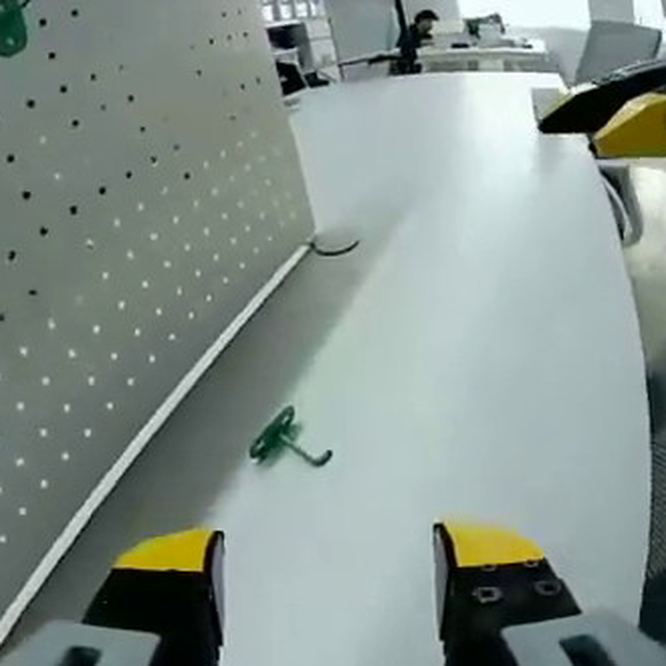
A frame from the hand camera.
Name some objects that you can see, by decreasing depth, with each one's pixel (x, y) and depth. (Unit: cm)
gray mesh chair: [610, 45], 76.4 cm
green hook: [281, 430], 28.3 cm

